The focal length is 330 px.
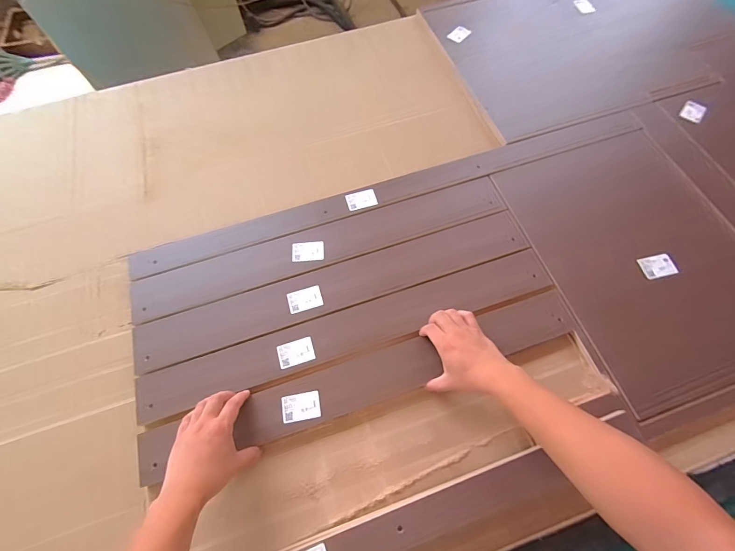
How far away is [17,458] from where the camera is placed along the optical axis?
555 mm

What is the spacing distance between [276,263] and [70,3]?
218.0 cm

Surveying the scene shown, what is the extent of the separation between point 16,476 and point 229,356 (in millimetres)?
391

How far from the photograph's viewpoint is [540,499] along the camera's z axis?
0.495 meters

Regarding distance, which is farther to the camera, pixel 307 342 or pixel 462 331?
pixel 307 342

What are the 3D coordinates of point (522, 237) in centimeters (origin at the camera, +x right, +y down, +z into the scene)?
(31.0, -7.5, 66.3)

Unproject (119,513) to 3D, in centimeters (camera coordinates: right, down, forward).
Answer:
(-38.3, 36.8, 51.1)

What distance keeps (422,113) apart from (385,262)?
1.409 ft

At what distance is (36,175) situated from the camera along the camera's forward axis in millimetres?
813

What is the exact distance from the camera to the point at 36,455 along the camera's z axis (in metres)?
0.556

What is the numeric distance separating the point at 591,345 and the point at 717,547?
335mm

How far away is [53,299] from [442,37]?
1164mm

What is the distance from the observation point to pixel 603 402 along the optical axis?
22.02 inches

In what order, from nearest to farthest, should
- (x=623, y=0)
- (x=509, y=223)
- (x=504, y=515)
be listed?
(x=504, y=515) < (x=509, y=223) < (x=623, y=0)

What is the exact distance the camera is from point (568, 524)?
19.03 inches

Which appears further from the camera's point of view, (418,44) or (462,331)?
(418,44)

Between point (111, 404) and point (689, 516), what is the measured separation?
0.780 meters

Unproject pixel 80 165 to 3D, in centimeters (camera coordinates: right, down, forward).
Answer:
(-71.5, -27.4, 82.3)

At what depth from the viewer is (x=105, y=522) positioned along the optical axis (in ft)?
1.671

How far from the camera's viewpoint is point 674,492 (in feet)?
1.010

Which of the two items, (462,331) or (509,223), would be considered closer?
(462,331)

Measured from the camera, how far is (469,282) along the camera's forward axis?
2.125 feet

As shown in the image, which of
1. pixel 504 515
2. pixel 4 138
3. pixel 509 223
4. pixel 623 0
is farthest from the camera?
pixel 623 0
